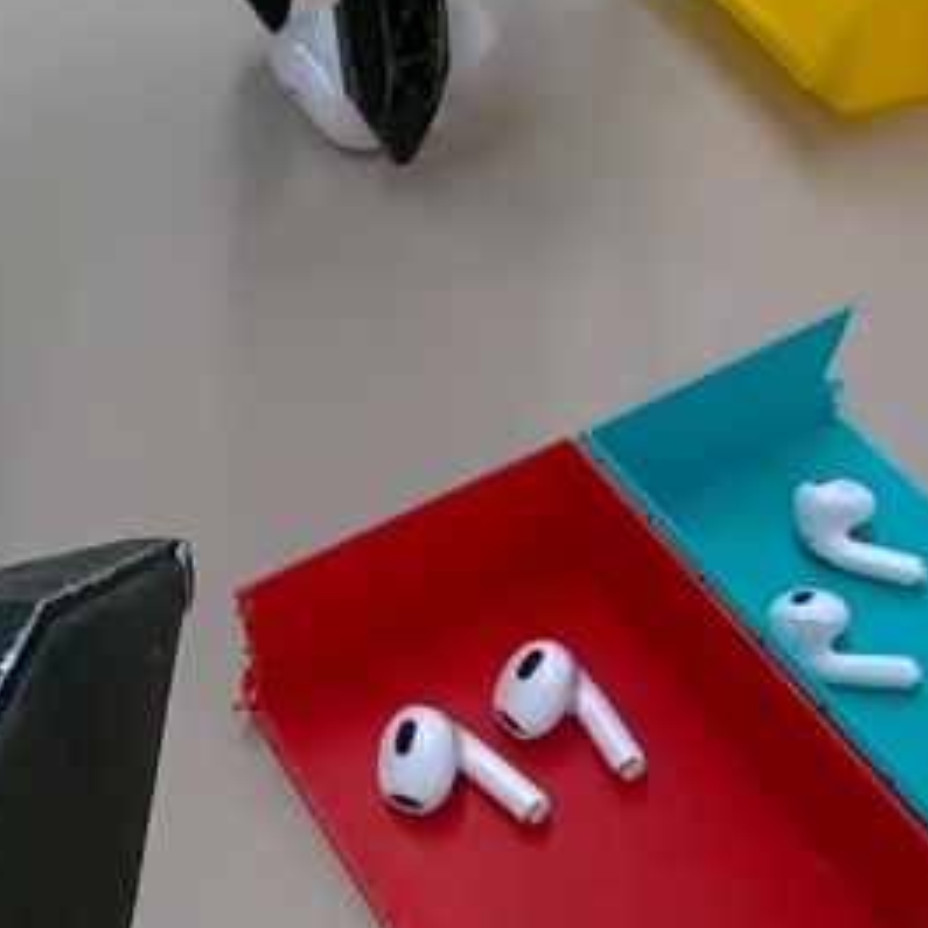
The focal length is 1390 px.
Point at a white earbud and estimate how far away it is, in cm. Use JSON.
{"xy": [421, 744], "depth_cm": 24.1}
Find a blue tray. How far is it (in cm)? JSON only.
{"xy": [712, 453], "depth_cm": 29.3}
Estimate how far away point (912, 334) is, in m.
0.330
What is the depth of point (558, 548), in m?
0.276
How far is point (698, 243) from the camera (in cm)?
35.1
